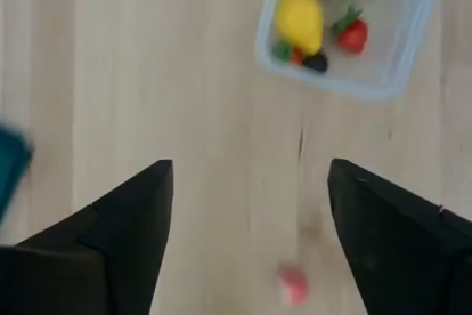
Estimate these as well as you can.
Tell me the distance from the camera to the red strawberry near (350,27). Report lengths in mm. No need to be exact.
Close to 359 millimeters.

How broad is the red strawberry near (350,27) in mm? No need to be exact.
About 33 millimeters across.

Please report the distance between the lens and the yellow lemon near (300,18). Report lengths in mm. No need to be exact.
About 336 millimeters.

